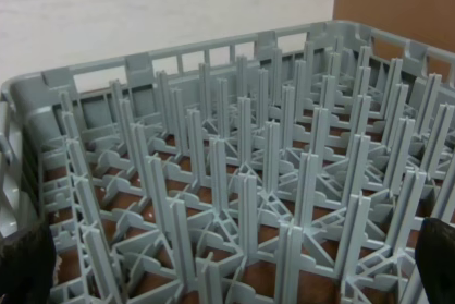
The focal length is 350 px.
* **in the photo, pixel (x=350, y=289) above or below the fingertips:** below
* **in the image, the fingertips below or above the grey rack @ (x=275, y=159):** below
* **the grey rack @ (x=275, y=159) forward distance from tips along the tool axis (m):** 0.21
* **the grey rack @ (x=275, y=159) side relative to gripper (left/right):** right
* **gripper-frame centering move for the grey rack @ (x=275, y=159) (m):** right: 0.03, then down: 0.10
